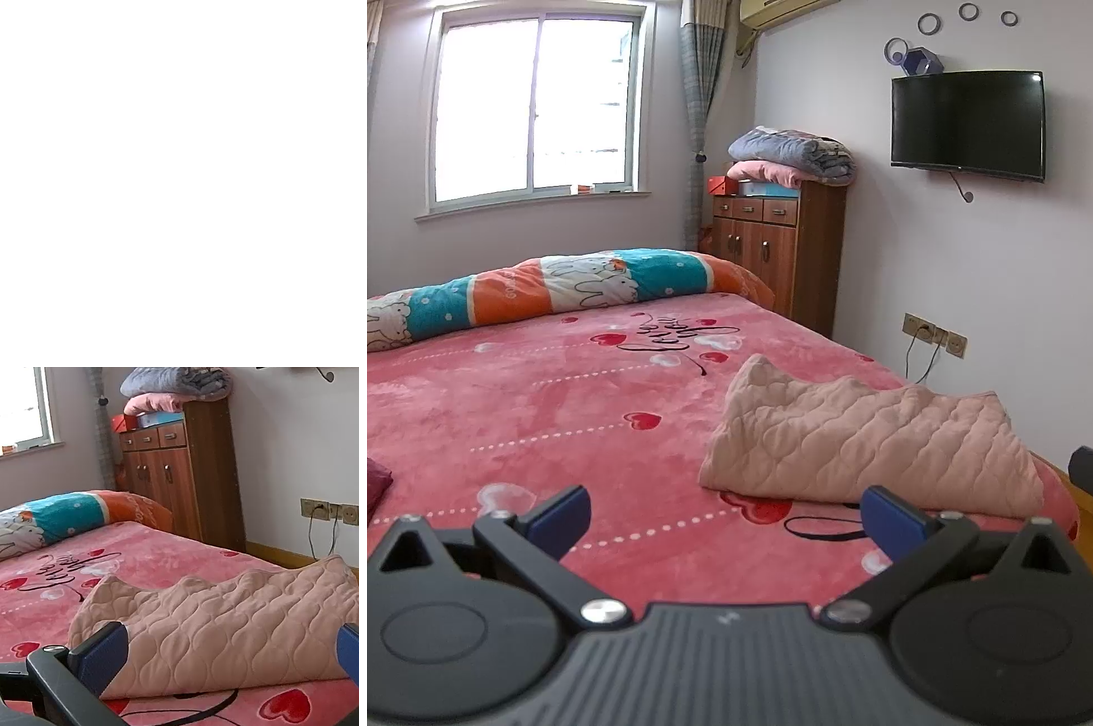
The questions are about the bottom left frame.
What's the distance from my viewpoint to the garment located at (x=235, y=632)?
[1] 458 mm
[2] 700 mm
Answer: 1
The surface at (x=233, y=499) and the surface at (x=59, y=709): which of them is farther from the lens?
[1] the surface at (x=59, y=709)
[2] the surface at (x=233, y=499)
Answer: 2
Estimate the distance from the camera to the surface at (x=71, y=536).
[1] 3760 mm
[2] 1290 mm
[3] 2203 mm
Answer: 2
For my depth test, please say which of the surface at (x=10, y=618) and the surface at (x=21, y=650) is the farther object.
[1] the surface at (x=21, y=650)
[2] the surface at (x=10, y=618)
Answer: 2
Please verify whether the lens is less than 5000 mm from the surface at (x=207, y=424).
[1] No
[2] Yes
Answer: 2
